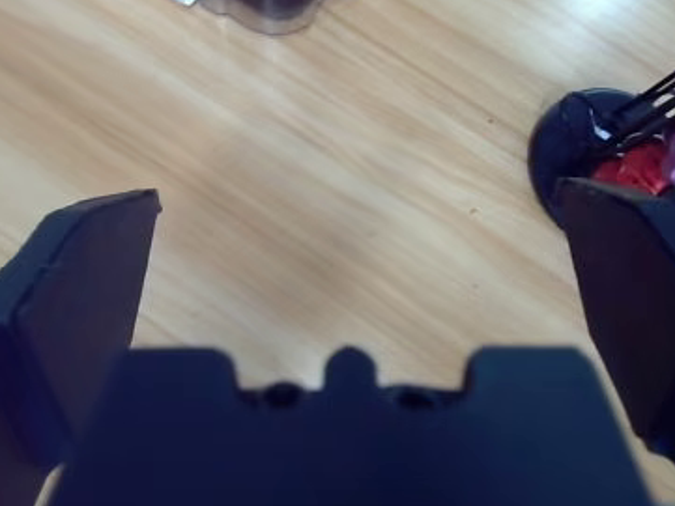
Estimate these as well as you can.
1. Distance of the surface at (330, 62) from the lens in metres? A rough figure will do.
~0.35 m.
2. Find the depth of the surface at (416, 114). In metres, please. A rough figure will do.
~0.35 m.
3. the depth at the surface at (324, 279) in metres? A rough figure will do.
~0.33 m.
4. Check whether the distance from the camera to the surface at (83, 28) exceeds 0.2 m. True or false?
True.
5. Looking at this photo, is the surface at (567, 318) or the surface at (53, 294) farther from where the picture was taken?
The surface at (567, 318).
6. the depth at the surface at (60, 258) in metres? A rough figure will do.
~0.08 m.
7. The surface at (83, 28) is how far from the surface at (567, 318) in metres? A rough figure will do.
~0.34 m.
